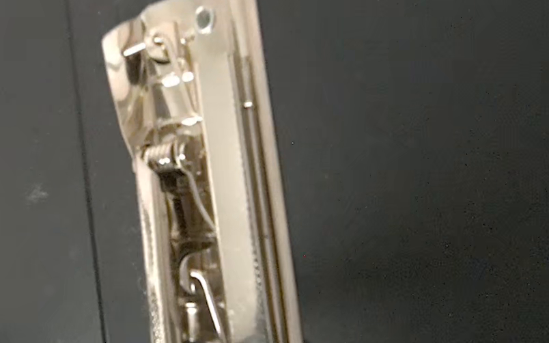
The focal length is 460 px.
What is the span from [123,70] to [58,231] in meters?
0.05

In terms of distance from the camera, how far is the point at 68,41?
11.5 centimetres

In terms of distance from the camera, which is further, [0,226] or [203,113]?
[0,226]

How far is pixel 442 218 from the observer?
0.278 feet

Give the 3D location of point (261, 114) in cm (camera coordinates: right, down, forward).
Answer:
(-0.4, -1.1, 9.5)

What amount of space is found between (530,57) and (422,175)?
0.072 ft

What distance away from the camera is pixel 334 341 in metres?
0.09

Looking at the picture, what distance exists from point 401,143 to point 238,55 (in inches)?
1.37

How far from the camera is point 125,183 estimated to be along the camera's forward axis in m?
0.11

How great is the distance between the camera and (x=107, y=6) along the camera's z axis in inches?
4.31

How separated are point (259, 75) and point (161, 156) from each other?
0.03 meters

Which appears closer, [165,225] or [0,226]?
[165,225]

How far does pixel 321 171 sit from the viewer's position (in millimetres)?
92

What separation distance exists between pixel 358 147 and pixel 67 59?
0.255ft

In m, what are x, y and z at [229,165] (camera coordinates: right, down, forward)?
(-0.010, -0.001, 0.094)

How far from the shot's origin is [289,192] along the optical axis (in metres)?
0.09

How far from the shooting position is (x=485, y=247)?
0.08 m

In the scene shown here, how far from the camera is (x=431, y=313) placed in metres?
0.09

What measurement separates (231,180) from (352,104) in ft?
0.09

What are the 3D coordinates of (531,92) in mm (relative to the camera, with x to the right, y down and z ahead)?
(37, -11, 81)
